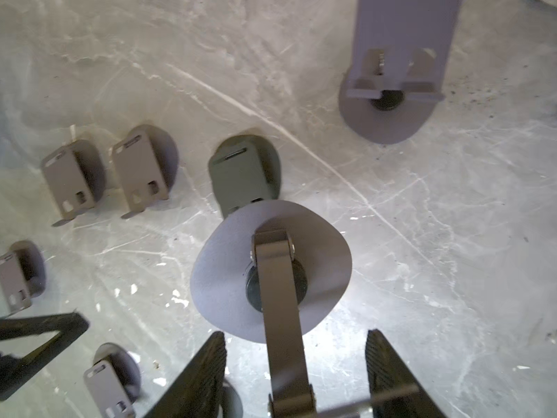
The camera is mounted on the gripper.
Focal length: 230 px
Does the gap between the lens and the spot at pixel (441, 233) exceed 0.1 meters? Answer: yes
Is the spot at pixel (330, 35) further back in the scene than the spot at pixel (70, 269)? Answer: no
Find the real distance, not the image one, between the spot at pixel (534, 70) and the spot at pixel (330, 35). (Unit: meters) Use a full sentence. Answer: The real-world distance between the spot at pixel (534, 70) and the spot at pixel (330, 35) is approximately 0.171 meters.
